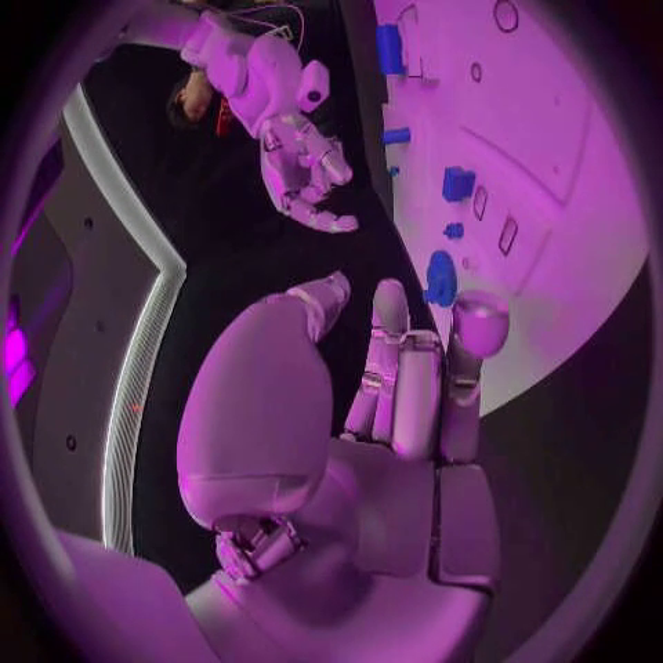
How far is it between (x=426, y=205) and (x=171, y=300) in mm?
1798

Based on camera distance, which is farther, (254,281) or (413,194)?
(254,281)

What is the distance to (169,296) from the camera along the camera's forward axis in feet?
3.993

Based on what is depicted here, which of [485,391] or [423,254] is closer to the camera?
[485,391]

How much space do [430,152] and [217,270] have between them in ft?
4.640

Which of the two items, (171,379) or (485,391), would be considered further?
(171,379)

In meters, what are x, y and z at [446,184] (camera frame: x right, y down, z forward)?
(0.101, -0.107, 0.135)

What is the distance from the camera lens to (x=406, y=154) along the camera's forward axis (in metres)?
0.242

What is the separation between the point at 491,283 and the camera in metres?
0.143

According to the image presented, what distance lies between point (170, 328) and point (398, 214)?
1569 mm

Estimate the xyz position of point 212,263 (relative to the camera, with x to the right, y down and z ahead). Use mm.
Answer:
(-971, -426, 1265)

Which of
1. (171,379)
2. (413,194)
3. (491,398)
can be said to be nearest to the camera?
(491,398)

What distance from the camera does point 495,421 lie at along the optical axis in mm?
162

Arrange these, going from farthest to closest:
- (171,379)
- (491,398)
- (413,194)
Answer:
(171,379) > (413,194) > (491,398)

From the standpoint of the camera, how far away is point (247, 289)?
1001mm

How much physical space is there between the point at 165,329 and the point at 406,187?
5.521 feet

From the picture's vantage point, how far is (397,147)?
0.264 metres

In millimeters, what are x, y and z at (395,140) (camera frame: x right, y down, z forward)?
(85, -216, 208)

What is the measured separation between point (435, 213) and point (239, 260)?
123.3 cm

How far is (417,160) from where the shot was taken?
0.715 ft

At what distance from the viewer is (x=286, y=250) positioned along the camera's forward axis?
1035 millimetres

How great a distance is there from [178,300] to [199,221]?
544 millimetres

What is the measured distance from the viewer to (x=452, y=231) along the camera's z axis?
0.175 m
